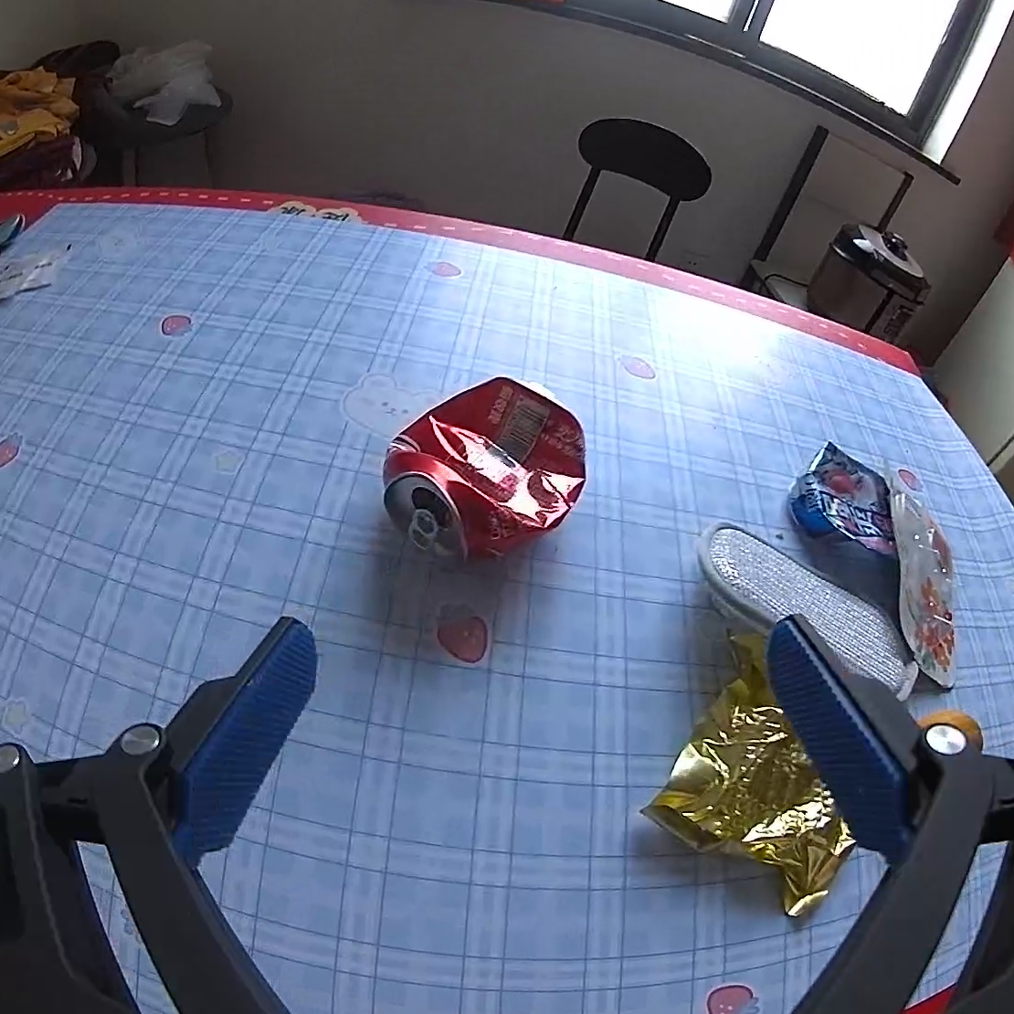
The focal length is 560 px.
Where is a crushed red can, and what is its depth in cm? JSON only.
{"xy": [486, 467], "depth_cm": 27.6}
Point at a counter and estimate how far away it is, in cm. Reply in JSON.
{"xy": [196, 394], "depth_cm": 30.9}
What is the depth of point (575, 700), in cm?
25.1
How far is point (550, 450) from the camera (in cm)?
28.8
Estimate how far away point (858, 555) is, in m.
0.354
